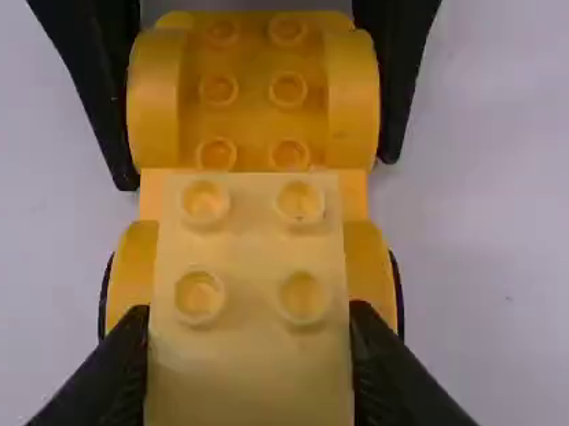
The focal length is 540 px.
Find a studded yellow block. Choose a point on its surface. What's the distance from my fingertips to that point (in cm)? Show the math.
Where the fingertips would meet: at (255, 334), depth ~ 9.5 cm
Studded yellow block: at (248, 384), depth ~ 8.0 cm
Ahead = object depth - fingertip depth = 8.0 - 9.5 = -1.5 cm
Right of the fingertips ~ -0.1 cm
Down from the fingertips ~ 0.2 cm
Distance = sqrt(ahead**2 + right**2 + down**2) = sqrt((-1.5)**2 + (-0.1)**2 + 0.2**2) = 1.5 cm
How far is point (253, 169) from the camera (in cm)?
11.8
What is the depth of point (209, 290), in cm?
8.7
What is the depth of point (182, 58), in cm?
11.9
